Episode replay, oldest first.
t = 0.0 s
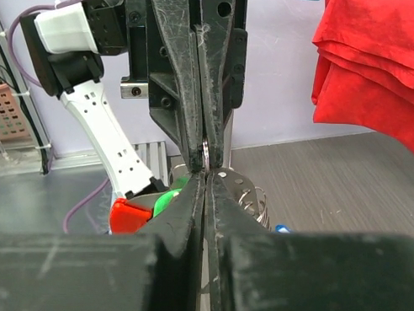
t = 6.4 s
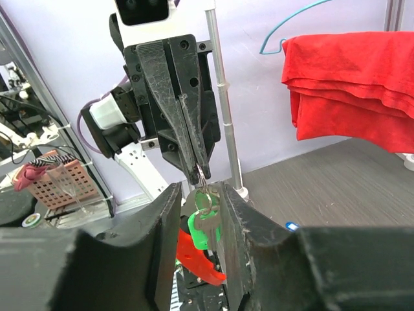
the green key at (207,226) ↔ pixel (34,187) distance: 96 centimeters
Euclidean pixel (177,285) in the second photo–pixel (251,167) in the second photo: 48 centimeters
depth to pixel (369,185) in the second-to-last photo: 74 centimeters
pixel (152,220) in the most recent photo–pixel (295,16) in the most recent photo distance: 80 centimeters
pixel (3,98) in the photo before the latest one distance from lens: 82 centimeters
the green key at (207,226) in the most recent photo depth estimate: 17 centimeters
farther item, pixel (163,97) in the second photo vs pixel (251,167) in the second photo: pixel (251,167) in the second photo
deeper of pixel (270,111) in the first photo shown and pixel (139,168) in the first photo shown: pixel (270,111) in the first photo shown
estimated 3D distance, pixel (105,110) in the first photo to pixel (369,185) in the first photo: 59 centimeters
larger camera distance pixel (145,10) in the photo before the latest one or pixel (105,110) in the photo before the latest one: pixel (105,110) in the photo before the latest one
